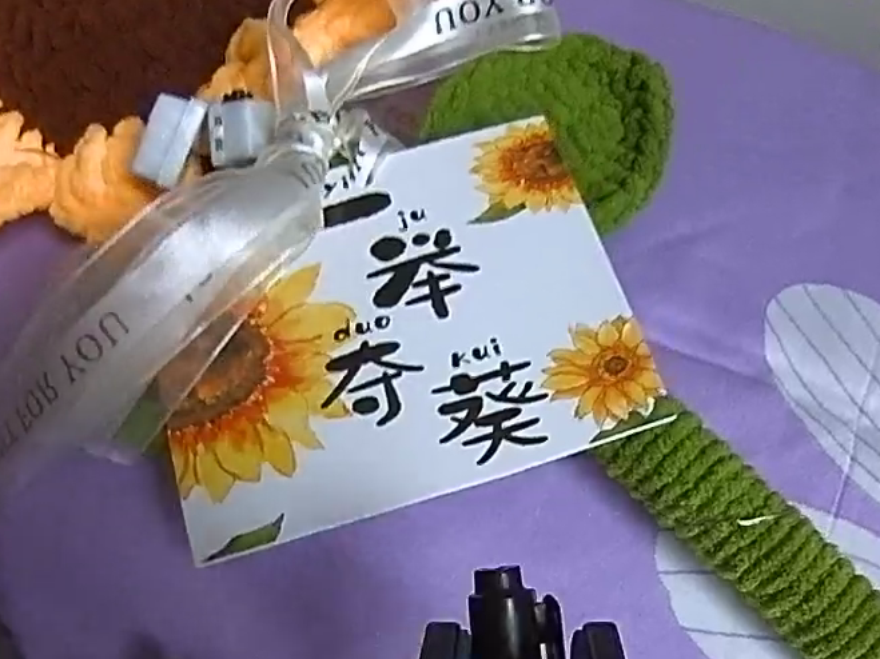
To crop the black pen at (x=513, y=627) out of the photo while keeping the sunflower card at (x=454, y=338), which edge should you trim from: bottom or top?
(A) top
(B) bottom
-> (B) bottom
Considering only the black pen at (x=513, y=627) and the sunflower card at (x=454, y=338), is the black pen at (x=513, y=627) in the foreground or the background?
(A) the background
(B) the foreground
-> (B) the foreground
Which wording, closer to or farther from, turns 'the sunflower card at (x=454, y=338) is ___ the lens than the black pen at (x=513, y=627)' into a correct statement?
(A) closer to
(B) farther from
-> (B) farther from
